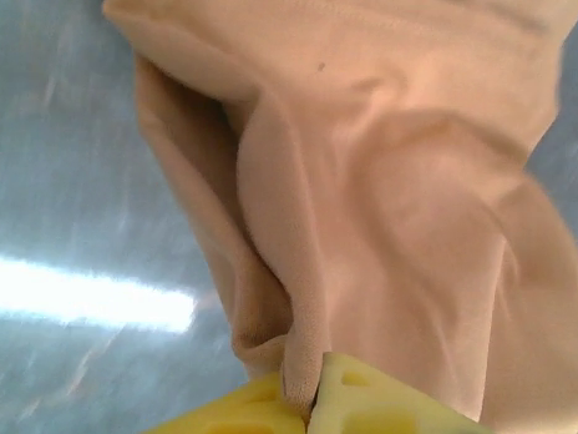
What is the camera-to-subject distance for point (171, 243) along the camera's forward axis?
0.650 ft

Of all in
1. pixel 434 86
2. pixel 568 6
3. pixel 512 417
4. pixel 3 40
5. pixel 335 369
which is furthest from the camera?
pixel 568 6

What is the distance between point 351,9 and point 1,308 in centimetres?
16.8

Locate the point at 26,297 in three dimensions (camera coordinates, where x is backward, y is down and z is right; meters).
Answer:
(-0.179, 0.029, -0.094)

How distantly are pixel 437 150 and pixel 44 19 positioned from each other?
0.516ft

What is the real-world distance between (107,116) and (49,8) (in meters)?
0.037

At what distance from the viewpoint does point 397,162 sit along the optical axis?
205 millimetres

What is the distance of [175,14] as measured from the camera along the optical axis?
0.502 ft

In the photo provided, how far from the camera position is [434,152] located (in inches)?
8.33

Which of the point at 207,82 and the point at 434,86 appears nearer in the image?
the point at 207,82

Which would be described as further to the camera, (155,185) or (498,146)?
(498,146)

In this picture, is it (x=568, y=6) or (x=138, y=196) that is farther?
(x=568, y=6)

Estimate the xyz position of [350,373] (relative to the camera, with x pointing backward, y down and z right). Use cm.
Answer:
(-7.9, 2.5, 1.0)

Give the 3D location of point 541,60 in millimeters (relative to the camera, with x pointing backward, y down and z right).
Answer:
(-242, -79, 128)

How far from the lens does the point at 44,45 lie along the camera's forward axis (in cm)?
15.0

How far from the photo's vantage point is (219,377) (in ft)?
0.786

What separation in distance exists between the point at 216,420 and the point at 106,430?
0.180m

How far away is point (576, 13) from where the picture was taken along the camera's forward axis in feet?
0.818

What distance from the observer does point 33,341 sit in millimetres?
186

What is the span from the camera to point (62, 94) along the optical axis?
0.519 feet

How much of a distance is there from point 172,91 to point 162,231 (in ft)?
0.199

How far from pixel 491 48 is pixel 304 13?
10.1 cm

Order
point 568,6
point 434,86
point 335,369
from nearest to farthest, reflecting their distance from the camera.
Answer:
1. point 335,369
2. point 434,86
3. point 568,6
